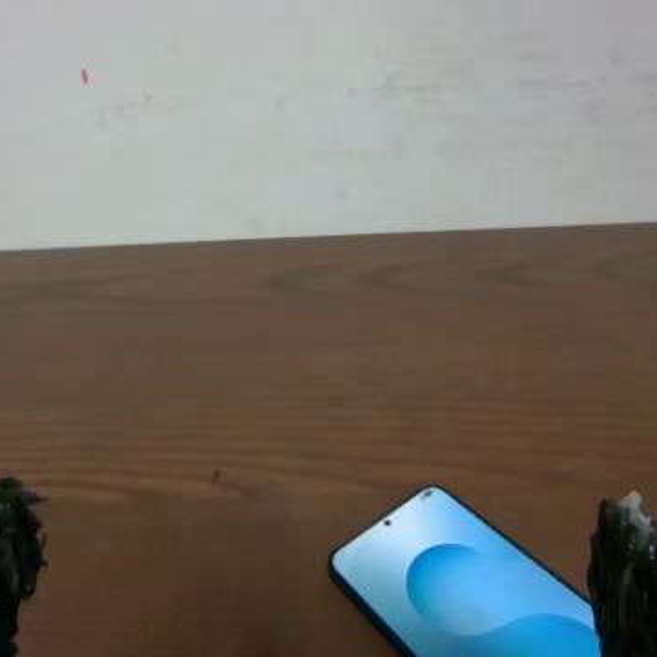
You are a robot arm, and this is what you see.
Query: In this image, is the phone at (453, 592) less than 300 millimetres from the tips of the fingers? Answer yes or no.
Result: yes
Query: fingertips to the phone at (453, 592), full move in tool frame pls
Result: right: 59 millimetres; down: 142 millimetres; forward: 108 millimetres
